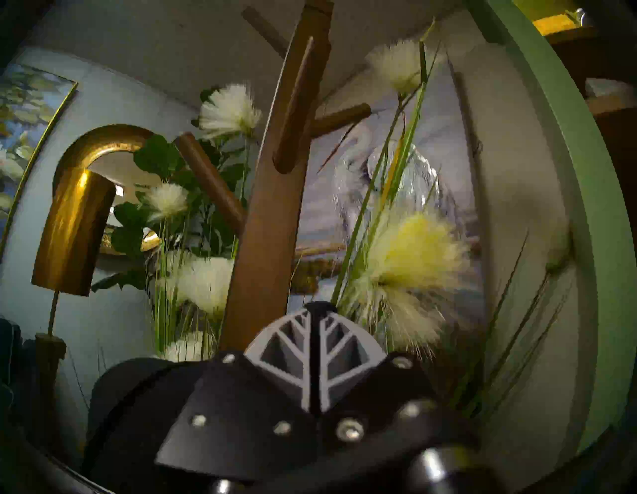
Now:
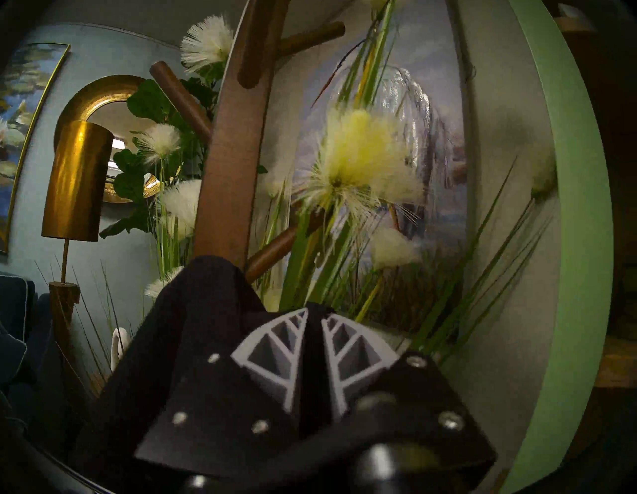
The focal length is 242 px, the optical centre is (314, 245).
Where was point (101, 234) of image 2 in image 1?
[92, 287]
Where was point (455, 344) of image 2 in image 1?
[477, 425]
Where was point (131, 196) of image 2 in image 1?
[127, 251]
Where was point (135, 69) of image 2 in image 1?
[144, 120]
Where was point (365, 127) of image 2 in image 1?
[424, 233]
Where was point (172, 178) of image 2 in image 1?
[173, 237]
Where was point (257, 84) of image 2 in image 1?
[292, 170]
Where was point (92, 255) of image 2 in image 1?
[80, 306]
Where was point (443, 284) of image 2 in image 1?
[463, 364]
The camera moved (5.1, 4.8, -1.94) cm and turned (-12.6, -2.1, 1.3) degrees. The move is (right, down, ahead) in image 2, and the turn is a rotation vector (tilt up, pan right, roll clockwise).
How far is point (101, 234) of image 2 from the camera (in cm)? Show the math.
Match in image 1: (92, 287)
Lens distortion: too large to triangulate
Estimated depth: about 92.2 cm
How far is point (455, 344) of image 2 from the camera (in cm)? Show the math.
Match in image 1: (477, 425)
Lens distortion: too large to triangulate
Estimated depth: about 47.3 cm
